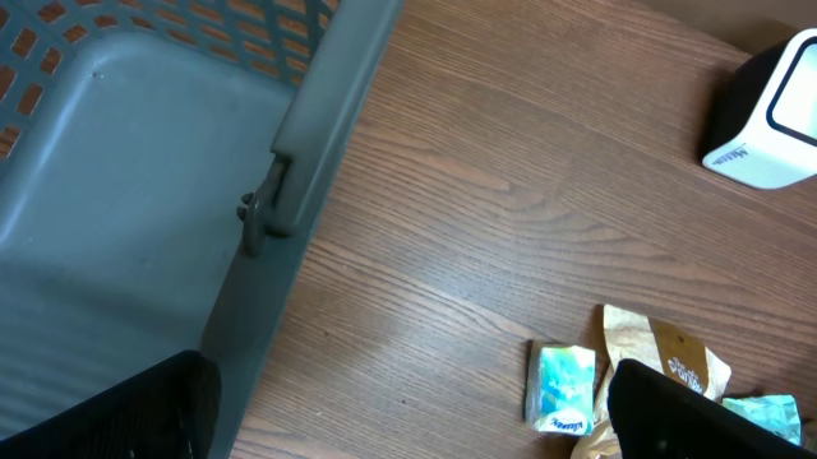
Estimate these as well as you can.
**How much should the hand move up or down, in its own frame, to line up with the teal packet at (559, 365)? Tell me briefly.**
It's 18.7cm down in the gripper's frame.

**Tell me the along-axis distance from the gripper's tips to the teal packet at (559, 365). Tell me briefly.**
Something like 19.7cm.

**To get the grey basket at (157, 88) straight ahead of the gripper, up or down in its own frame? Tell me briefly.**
It's up in the gripper's frame.

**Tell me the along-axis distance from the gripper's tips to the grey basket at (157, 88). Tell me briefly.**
Something like 29.5cm.

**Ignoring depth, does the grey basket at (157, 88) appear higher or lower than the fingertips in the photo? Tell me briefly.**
The grey basket at (157, 88) is higher in the photo.

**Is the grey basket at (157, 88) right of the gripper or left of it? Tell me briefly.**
Left for the grey basket at (157, 88).

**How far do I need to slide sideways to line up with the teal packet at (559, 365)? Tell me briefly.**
I'd say 12.9cm to the right.

